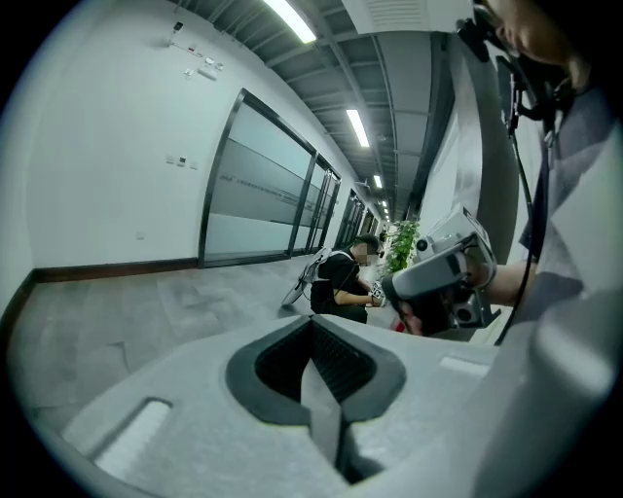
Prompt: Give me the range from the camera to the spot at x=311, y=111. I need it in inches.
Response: 97.8

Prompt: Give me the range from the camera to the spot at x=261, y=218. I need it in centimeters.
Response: 247.9

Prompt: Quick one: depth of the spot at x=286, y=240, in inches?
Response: 126.0

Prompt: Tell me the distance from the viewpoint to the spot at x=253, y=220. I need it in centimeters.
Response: 235.5

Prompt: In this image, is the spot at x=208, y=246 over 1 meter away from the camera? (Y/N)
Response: Y

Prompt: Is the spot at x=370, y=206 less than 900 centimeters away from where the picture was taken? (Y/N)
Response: Y

